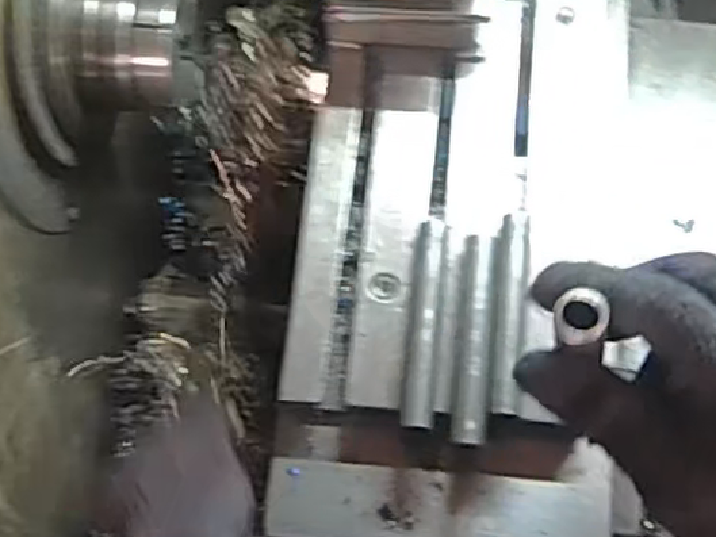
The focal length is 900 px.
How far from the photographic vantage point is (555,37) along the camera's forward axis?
0.613 metres

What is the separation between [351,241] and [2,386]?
0.720 feet

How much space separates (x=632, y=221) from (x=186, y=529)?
37.1 cm

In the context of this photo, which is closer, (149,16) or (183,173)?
(149,16)

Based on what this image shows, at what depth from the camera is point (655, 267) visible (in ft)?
1.109

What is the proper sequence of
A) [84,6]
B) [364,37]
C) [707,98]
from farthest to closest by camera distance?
1. [707,98]
2. [364,37]
3. [84,6]

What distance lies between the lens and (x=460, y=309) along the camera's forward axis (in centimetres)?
53.0

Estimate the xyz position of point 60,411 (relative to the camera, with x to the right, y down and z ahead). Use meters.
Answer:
(-0.193, 0.095, 0.602)

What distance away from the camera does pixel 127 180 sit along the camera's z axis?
0.686 metres

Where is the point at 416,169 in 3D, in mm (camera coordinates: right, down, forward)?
(38, -62, 580)

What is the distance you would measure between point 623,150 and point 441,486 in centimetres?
28.0

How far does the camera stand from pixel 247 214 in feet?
2.283

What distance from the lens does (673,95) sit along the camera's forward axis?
679mm

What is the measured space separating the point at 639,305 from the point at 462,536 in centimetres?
25.2

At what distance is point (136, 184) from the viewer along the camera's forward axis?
699 mm

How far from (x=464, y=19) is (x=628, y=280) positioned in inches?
12.19

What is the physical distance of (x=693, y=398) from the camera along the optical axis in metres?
0.301

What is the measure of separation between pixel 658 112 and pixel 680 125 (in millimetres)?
19

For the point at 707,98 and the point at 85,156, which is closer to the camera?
the point at 85,156

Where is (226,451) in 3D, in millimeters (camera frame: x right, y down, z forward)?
(-78, 110, 544)

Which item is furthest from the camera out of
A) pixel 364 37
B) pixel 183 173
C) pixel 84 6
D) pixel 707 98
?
pixel 183 173

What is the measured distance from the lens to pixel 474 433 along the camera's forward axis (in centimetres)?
49.4

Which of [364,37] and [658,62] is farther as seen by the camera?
[658,62]
